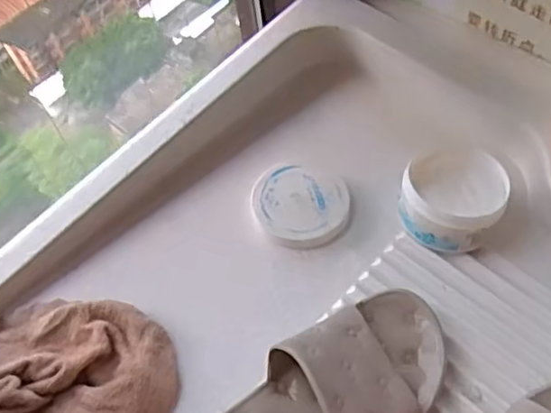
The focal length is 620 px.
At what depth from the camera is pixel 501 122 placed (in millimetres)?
627

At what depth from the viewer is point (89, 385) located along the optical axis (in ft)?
1.666

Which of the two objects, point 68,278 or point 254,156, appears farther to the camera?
point 254,156

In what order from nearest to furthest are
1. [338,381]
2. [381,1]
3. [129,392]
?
[338,381] → [129,392] → [381,1]

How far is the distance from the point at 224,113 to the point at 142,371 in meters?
0.283

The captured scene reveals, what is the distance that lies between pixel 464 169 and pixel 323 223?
143 millimetres

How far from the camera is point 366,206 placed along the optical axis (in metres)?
0.597

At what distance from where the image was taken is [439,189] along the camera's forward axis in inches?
22.00

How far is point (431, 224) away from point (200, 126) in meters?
0.255

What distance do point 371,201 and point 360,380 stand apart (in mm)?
202

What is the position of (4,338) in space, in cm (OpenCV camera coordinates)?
(-23.4, 11.5, 54.7)

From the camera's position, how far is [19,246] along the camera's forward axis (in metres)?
0.583

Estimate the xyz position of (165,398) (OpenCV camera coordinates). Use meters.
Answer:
(-0.088, 0.154, 0.499)

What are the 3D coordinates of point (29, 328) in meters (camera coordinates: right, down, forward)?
(-0.215, 0.107, 0.549)

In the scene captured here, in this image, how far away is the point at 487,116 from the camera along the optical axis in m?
0.634

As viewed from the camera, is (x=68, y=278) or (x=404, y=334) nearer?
(x=404, y=334)

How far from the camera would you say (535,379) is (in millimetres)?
503

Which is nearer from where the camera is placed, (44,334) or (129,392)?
(129,392)

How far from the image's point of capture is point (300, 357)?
0.443 metres

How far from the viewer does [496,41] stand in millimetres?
660

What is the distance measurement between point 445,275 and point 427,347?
8.9 cm

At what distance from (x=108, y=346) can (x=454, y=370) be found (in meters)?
0.291

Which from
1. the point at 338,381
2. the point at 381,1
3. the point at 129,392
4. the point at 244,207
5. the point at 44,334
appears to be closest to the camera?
the point at 338,381
